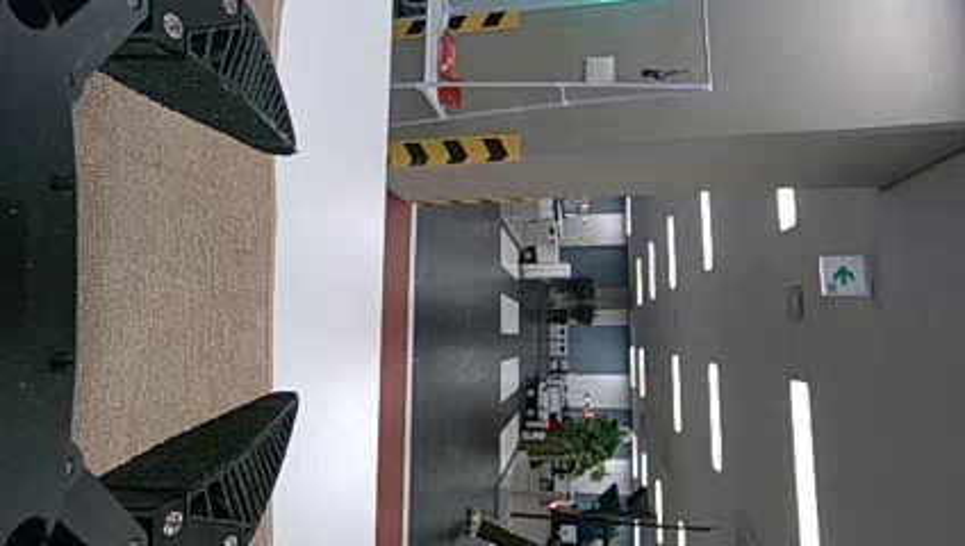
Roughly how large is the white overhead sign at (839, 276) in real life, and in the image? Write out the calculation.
Actual size ~ 23.9 cm
Edges: (820, 276), (865, 276)
Size in the image = 865 - 820 = 45 px
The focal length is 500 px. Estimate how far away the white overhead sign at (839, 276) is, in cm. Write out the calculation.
Depth = focal length * actual size / size in the image = 500 * 23.9 / 45 = 265.6 cm
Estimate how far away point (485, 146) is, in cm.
228.9
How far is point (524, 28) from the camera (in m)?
2.313
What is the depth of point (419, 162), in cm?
238.1
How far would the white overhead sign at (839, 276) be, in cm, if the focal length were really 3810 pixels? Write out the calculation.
Depth = focal length * actual size / size in the image = 3810 * 23.9 / 45 = 2023.5 cm
